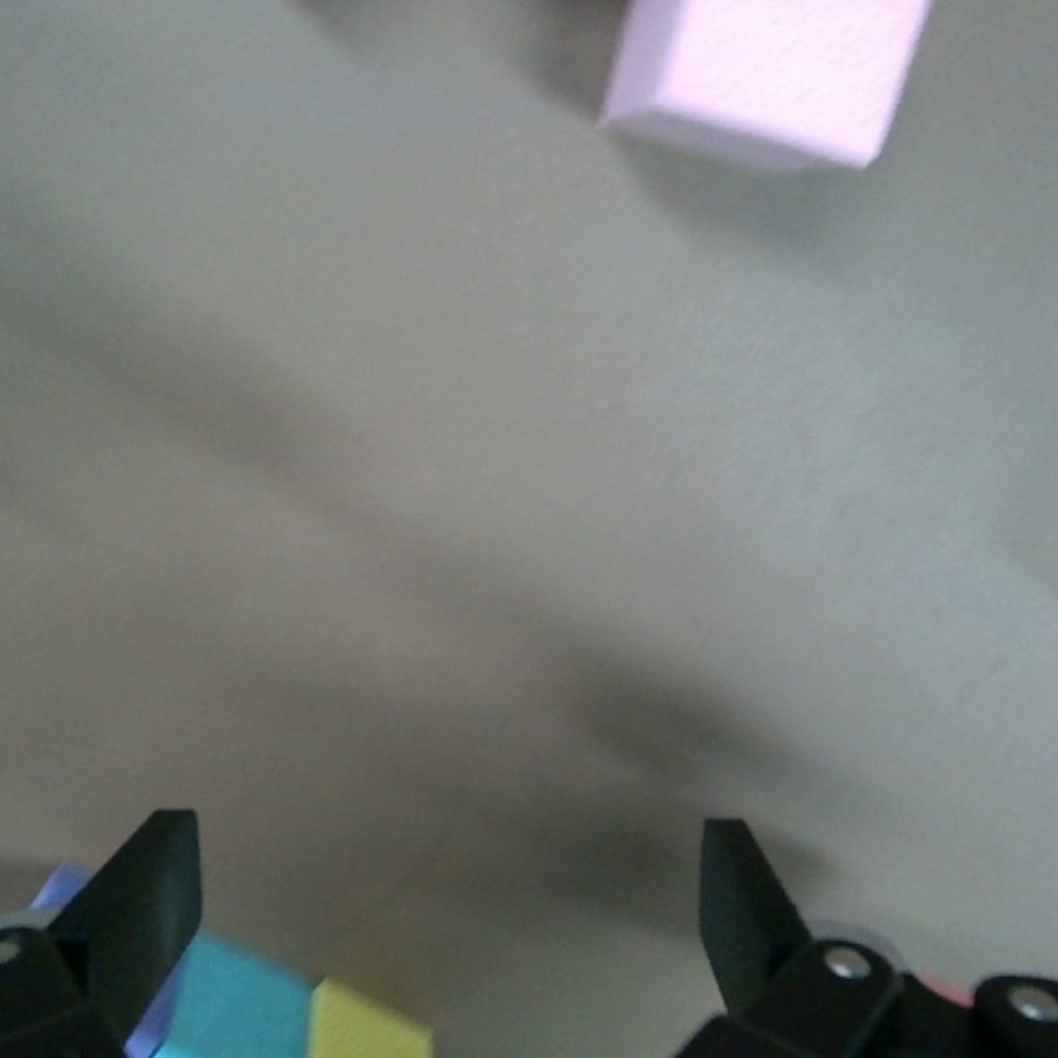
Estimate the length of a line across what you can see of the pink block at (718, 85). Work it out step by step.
Physical size: about 8.1 cm
Edges: (611, 85), (902, 85)
Size in pixels = 902 - 611 = 291 px
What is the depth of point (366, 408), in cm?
28.7
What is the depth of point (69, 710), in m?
0.31
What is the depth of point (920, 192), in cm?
28.2
